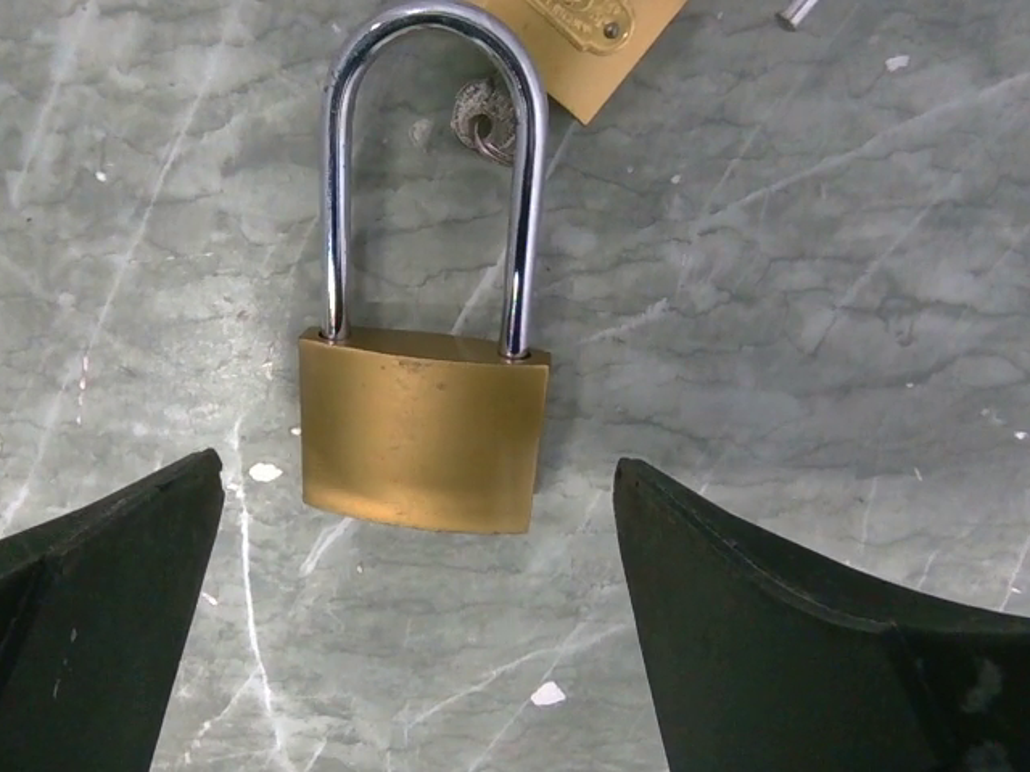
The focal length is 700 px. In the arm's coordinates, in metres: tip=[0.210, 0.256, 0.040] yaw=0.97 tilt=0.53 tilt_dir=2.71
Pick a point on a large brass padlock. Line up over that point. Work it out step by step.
Large brass padlock: pixel (422, 431)
Spot straight below the gripper: (421, 446)
Error right in the picture ≈ 0.000 m
Error up in the picture ≈ 0.004 m
Picture right, in the arm's axes = (cos(yaw), sin(yaw)) = (cos(0.97), sin(0.97)) = (0.565, 0.825)
Picture up, in the arm's axes = (-sin(yaw), cos(yaw)) = (-0.825, 0.565)
Move = error right · picture right + error up · picture up = 0.000 · (0.565, 0.825) + 0.004 · (-0.825, 0.565) = (-0.003, 0.002) m
New position = tip + move = (0.210, 0.256) + (-0.003, 0.002) = (0.207, 0.258) m
Length of the move = √((-0.003)² + 0.002²) = 0.004 m
Lined up already (within 0.02 m)? 0.004 < 0.02, so yes
